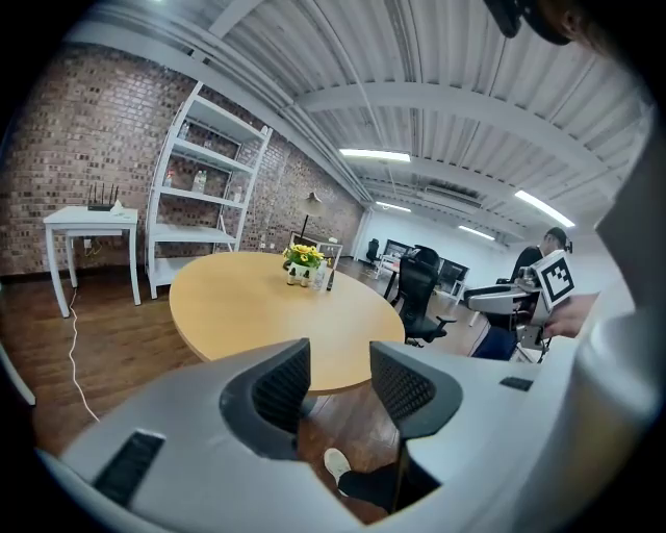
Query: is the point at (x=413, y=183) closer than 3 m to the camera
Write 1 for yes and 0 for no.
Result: 0
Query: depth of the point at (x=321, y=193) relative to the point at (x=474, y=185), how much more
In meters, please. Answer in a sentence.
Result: Compared with the point at (x=474, y=185), the point at (x=321, y=193) is farther from the lens by 1.57 m.
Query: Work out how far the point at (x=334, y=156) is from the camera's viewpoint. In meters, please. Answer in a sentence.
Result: The depth at the point at (x=334, y=156) is 3.06 m.
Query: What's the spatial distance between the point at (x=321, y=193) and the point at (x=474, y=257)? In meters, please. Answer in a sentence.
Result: A straight line from the point at (x=321, y=193) to the point at (x=474, y=257) would be 5.39 m long.
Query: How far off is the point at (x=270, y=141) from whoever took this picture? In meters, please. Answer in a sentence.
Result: The distance between the lens and the point at (x=270, y=141) is 2.10 m.
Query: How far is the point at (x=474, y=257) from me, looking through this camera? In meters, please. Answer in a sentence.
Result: The point at (x=474, y=257) sits 4.39 m from the camera.
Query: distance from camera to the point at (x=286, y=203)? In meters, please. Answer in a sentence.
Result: Seen from the camera, the point at (x=286, y=203) lies at a depth of 2.98 m.
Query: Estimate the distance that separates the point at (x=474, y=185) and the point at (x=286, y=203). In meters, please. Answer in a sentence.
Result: The direct distance between the point at (x=474, y=185) and the point at (x=286, y=203) works out to 3.68 m.
